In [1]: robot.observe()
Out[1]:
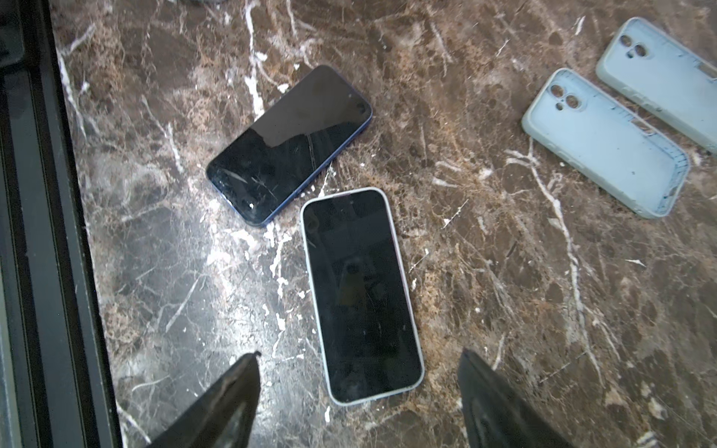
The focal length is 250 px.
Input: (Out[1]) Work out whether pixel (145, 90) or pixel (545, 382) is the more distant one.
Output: Pixel (145, 90).
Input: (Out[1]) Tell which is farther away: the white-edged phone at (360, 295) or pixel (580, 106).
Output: Pixel (580, 106).
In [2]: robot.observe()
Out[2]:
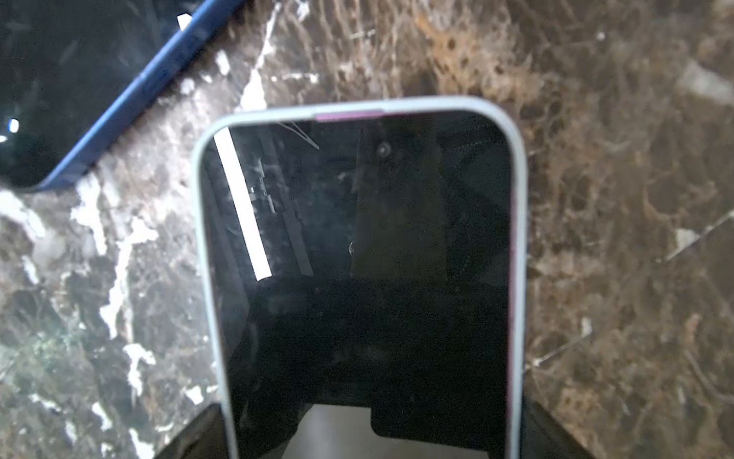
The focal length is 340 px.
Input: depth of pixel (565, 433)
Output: Approx. 3.0 inches.
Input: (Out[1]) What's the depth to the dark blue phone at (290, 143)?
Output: Approx. 8.7 inches.
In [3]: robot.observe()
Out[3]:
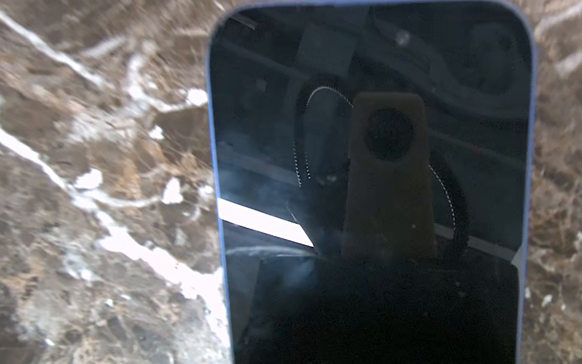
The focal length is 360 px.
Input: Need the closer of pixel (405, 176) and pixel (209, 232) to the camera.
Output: Pixel (405, 176).
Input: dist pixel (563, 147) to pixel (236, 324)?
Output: Approx. 5.0 inches.
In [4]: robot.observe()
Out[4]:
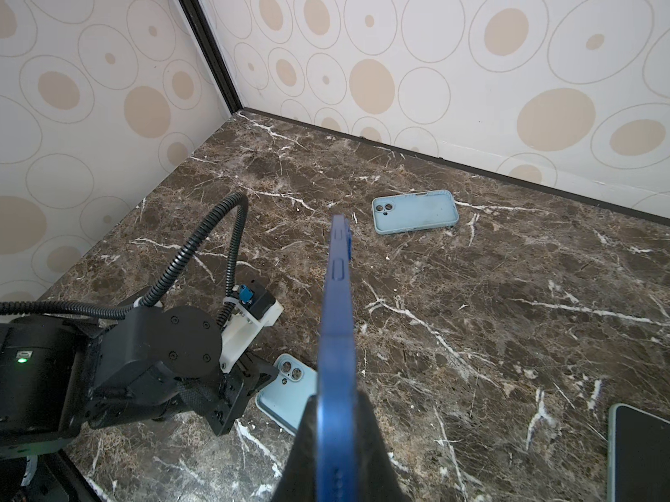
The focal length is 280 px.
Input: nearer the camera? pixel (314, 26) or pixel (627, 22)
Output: Pixel (627, 22).
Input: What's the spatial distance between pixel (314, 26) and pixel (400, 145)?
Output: Approx. 11.2 inches.
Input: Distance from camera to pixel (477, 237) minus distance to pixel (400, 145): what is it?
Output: Approx. -6.8 inches.
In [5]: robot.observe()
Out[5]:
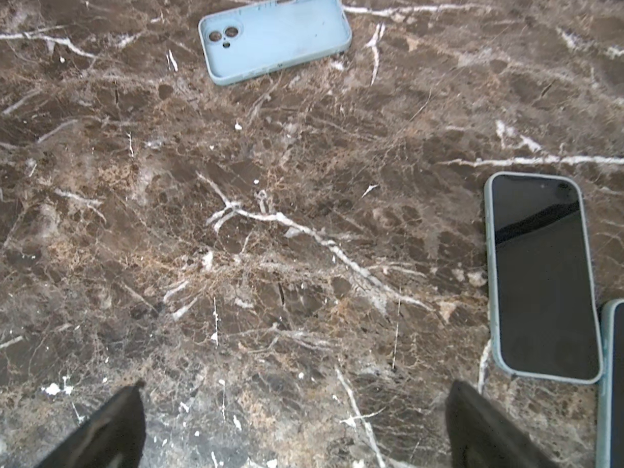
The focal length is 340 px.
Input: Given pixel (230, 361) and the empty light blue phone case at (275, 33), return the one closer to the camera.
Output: Pixel (230, 361).
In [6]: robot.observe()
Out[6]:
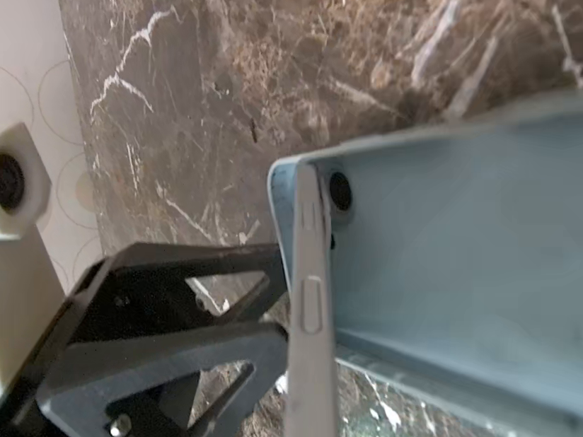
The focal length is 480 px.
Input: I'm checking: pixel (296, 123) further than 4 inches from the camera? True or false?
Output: True.
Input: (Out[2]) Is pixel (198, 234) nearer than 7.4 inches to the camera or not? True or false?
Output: True.
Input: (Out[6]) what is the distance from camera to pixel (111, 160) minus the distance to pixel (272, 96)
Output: Approx. 11.4 inches.
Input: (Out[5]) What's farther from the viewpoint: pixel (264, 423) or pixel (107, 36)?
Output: Pixel (107, 36).
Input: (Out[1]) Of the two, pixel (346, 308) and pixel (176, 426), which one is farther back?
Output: Pixel (346, 308).
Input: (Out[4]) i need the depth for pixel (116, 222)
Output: Approx. 26.9 inches.
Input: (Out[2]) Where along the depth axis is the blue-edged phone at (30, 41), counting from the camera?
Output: Approx. 3.0 inches.
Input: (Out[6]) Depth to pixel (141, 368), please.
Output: Approx. 6.1 inches.
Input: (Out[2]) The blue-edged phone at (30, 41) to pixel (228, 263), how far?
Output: Approx. 2.5 inches.
